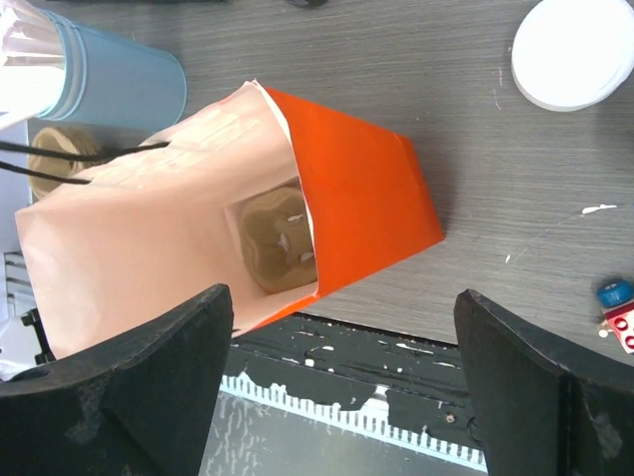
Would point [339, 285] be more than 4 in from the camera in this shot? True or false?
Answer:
True
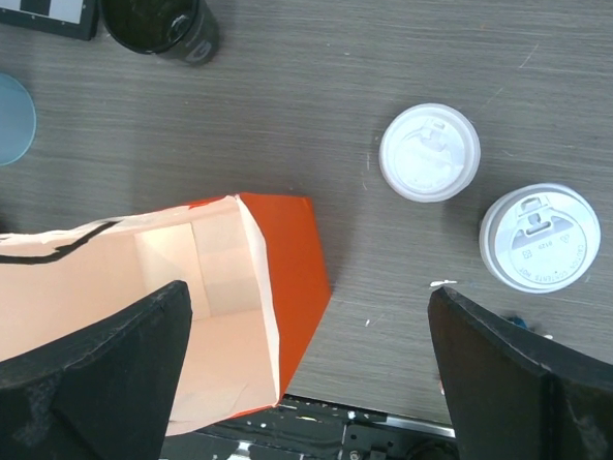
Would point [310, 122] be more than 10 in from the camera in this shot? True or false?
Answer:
True
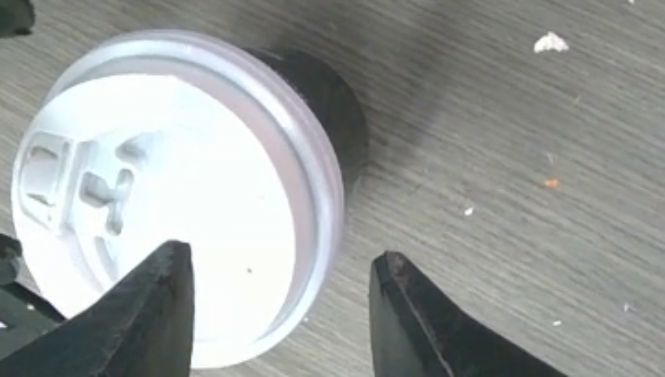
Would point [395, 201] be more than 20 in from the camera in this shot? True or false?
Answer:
False
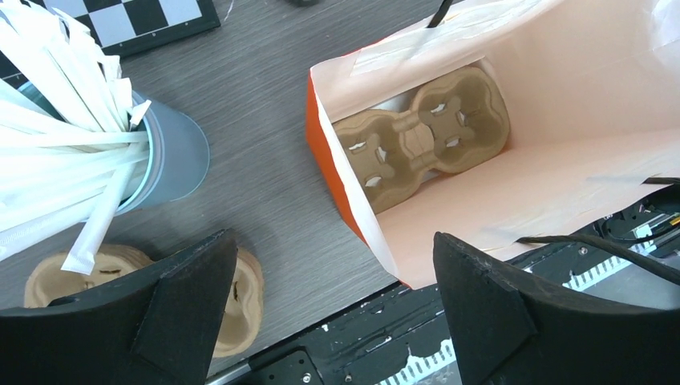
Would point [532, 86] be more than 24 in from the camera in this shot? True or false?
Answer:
False
